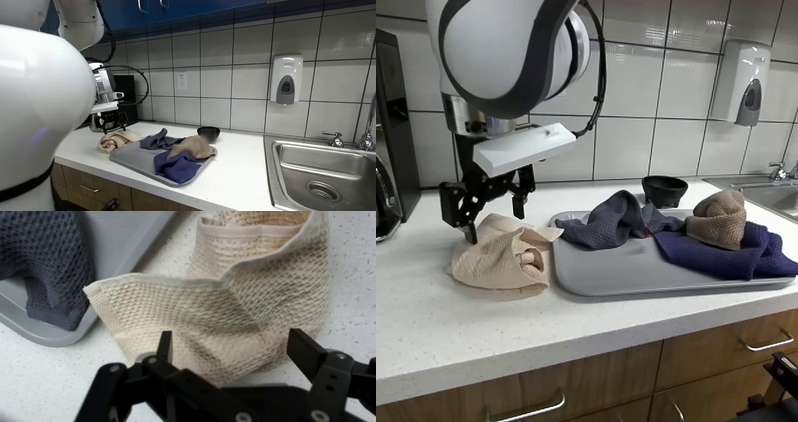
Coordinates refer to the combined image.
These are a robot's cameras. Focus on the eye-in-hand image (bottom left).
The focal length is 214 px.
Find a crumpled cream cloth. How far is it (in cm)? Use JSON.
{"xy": [176, 304], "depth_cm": 17.1}
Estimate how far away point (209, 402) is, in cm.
7.7
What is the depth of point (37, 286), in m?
0.23
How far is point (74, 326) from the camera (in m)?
0.23
